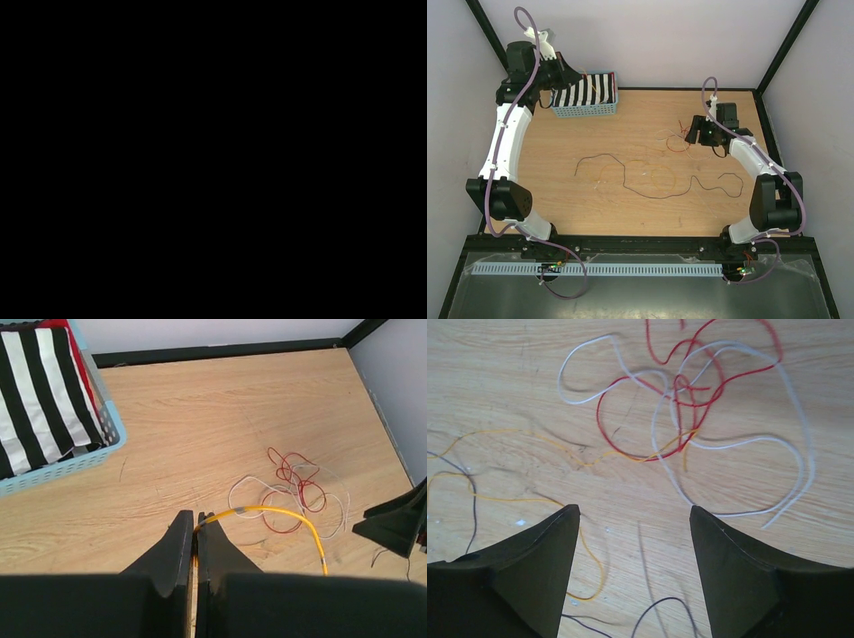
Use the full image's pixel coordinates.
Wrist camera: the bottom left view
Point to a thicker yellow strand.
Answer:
(284, 511)

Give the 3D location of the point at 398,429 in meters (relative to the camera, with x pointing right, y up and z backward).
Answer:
(0.457, 0.122, -0.892)

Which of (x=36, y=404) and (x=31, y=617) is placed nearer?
(x=31, y=617)

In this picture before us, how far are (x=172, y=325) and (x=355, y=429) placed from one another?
45.5 centimetres

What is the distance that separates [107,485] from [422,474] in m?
0.757

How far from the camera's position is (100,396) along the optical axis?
17.61 inches

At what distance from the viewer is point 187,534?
11.1 cm

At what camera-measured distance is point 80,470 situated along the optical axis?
0.480 m

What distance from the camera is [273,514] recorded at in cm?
61.8

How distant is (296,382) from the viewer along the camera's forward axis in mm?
751

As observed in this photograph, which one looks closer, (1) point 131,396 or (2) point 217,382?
(1) point 131,396

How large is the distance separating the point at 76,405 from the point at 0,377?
94 millimetres

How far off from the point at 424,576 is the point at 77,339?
78.3cm

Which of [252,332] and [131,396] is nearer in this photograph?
[131,396]

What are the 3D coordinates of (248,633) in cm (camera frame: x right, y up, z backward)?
(0.3, -1.4, -3.1)

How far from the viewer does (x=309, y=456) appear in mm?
702

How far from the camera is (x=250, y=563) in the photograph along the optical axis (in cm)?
9.0

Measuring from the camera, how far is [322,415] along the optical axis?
756mm
